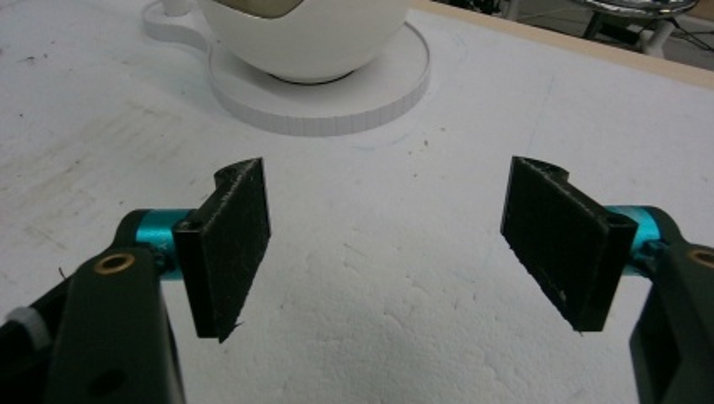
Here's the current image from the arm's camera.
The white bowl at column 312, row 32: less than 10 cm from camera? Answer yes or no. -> no
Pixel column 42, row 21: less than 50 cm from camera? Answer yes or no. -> yes
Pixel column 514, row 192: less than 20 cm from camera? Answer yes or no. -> yes
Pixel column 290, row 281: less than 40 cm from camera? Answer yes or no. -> yes
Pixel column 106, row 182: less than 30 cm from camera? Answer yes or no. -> yes
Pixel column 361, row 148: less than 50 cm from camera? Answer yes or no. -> yes
